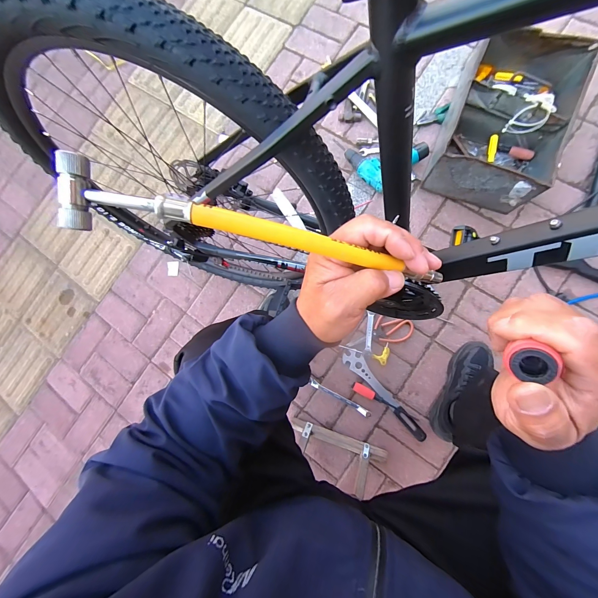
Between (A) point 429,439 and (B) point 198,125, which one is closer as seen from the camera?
(A) point 429,439

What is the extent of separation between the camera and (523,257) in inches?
13.93

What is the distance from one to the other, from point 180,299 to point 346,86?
2.714 feet

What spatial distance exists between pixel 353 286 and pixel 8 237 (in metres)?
1.42

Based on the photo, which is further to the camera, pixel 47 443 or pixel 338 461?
pixel 47 443

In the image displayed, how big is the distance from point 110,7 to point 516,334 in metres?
0.41

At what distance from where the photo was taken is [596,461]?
20.7 centimetres

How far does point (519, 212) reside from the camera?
0.78m

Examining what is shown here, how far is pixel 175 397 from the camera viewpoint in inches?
10.74

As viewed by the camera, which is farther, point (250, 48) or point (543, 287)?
point (250, 48)

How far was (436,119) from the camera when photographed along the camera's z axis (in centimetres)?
83.0

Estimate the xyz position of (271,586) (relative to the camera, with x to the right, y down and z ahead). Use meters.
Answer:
(-0.019, 0.205, 0.191)

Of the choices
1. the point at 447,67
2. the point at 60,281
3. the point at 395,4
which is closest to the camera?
the point at 395,4

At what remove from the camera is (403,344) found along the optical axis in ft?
2.61

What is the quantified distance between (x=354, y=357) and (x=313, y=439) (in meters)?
0.27

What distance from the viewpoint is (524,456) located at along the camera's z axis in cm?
24.2

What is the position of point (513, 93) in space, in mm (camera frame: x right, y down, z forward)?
(541, -517, 658)

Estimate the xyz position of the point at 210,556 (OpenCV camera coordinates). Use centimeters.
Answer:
(-6.3, 18.7, 19.4)

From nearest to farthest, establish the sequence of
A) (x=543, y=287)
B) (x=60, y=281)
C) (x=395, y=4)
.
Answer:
(x=395, y=4) → (x=543, y=287) → (x=60, y=281)

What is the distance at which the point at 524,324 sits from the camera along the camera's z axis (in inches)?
6.49

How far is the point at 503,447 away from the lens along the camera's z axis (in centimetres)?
26.2

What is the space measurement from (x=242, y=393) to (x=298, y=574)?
0.457 feet

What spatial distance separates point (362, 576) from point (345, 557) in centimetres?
1.6
